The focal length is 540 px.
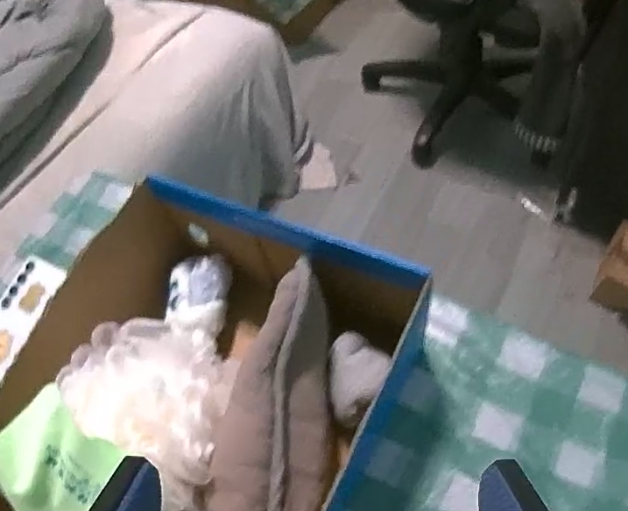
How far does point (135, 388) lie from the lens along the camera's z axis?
29.9cm

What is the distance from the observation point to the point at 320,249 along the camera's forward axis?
0.349 m

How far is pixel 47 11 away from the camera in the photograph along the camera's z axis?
100.2cm

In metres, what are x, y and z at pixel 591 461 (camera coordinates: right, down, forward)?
(0.206, 0.146, 0.339)

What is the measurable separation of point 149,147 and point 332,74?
2.883ft

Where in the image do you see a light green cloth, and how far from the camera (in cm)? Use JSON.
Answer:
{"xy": [53, 457], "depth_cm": 27.0}

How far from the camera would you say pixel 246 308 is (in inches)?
17.52

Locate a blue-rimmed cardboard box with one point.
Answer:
[386,377]

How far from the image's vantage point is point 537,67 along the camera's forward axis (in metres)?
1.096

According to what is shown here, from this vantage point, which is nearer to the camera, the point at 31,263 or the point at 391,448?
the point at 391,448

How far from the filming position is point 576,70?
1068mm

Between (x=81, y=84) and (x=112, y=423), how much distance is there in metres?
1.014

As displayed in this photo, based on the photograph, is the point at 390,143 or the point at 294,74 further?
the point at 294,74

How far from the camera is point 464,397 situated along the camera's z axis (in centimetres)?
38.1

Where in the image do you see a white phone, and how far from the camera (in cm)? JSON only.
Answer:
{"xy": [10, 333], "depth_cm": 46.1}

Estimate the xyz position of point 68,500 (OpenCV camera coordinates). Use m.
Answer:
(-0.144, 0.138, 0.268)

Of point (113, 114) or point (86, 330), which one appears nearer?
point (86, 330)

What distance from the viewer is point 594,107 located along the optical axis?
3.057 feet

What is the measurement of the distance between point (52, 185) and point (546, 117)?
1.085 metres

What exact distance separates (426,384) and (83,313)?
262mm

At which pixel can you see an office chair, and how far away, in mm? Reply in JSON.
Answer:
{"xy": [474, 0], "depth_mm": 1004}
